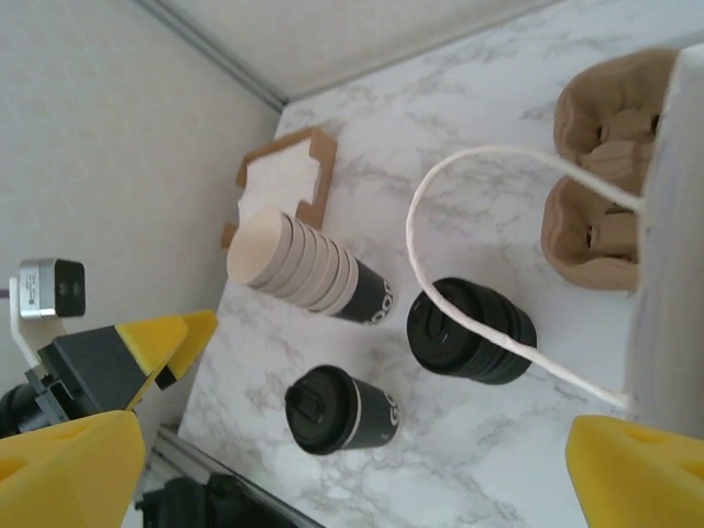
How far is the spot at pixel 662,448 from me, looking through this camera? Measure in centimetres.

7.3 cm

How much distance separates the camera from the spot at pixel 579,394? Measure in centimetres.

39.1 cm

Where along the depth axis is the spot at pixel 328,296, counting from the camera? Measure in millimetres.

470 mm

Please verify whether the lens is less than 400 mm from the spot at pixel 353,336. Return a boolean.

false

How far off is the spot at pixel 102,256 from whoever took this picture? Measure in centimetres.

74.1 cm

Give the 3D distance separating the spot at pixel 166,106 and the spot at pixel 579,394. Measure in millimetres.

818 mm

